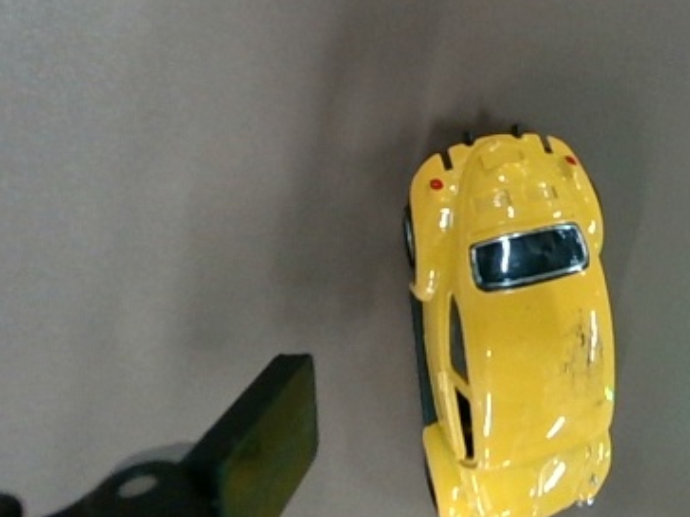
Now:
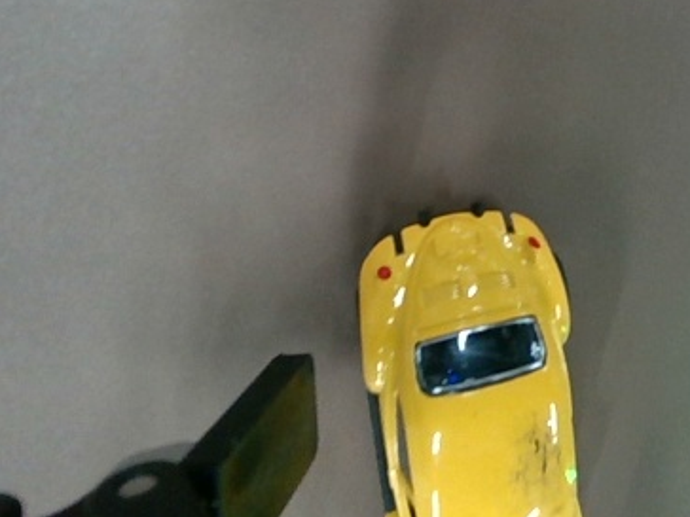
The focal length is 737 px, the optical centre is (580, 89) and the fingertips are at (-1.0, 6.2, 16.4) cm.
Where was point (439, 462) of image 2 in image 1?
[494, 352]
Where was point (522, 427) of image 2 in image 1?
[569, 321]
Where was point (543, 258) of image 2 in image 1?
[578, 176]
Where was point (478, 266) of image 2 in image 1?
[523, 178]
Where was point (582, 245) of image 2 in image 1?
[607, 173]
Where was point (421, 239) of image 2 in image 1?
[468, 156]
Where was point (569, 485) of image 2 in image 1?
[609, 380]
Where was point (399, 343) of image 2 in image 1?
[453, 247]
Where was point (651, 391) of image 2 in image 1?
[666, 316]
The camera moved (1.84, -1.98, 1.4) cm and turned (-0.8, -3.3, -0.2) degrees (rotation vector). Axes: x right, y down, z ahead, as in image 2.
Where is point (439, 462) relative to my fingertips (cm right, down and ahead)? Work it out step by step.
Match in image 1: (494, 352)
Lens distortion: small
Without the rotation = (494, 352) rotated by (0.8, 3.3, 0.2) degrees = (536, 339)
Disparity in y = 339 - 462 = -123 px
Pixels from centre = 339 - 89 = 250 px
Depth = (focal length * move down - pixels from centre * move ahead) / disparity = (737 * (-1.98) - 250 * 1.4) / (-123) = (-1459.26 - 350) / (-123) = -1809.26 / (-123) = 14.7 cm
Right of the camera = (x - centre x) * depth / focal length = (439 - 580) * 14.7 / 737 = -2.8 cm
Down from the camera = (y - centre y) * depth / focal length = (462 - 89) * 14.7 / 737 = 7.4 cm
From the fingertips = (right, down, depth) - fingertips = (-2.8, 7.4, 14.7) - (-1.0, 6.2, 16.4) = (-1.8, 1.2, -1.7) cm
Between the fingers? maybe
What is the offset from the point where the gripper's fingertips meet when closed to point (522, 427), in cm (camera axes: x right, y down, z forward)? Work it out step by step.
Match in image 1: (569, 321)
Lens distortion: small
Without the rotation = (569, 321) rotated by (0.8, 3.3, 0.2) degrees = (611, 310)
Disparity in y = 310 - 427 = -117 px
Pixels from centre = 310 - 89 = 221 px
Depth = (focal length * move down - pixels from centre * move ahead) / disparity = (737 * (-1.98) - 221 * 1.4) / (-117) = (-1459.26 - 309.4) / (-117) = -1768.66 / (-117) = 15.1 cm
Right of the camera = (x - centre x) * depth / focal length = (522 - 580) * 15.1 / 737 = -1.2 cm
Down from the camera = (y - centre y) * depth / focal length = (427 - 89) * 15.1 / 737 = 6.9 cm
From the fingertips = (right, down, depth) - fingertips = (-1.2, 6.9, 15.1) - (-1.0, 6.2, 16.4) = (-0.2, 0.7, -1.3) cm
Between the fingers? yes
